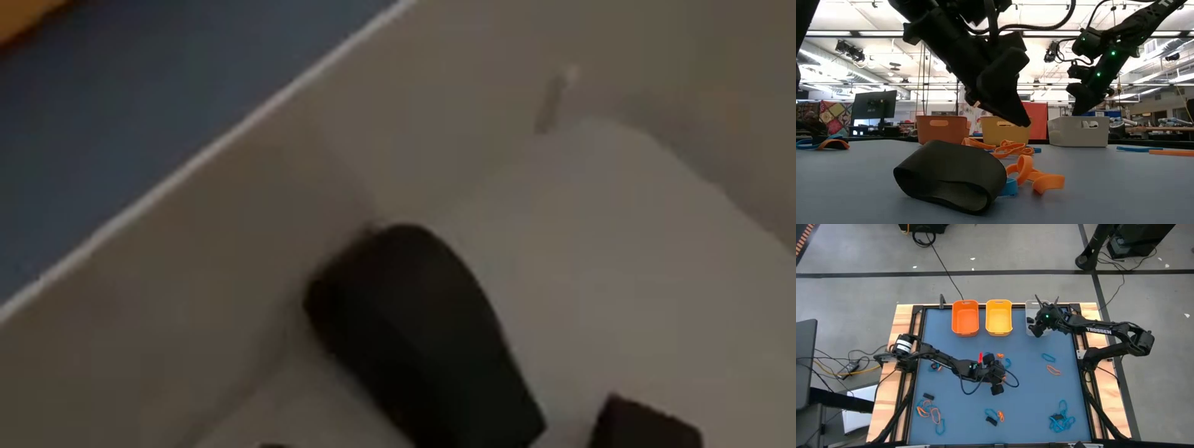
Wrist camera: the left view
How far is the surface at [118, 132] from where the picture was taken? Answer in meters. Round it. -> 0.23 m
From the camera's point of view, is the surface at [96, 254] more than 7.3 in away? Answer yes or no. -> No
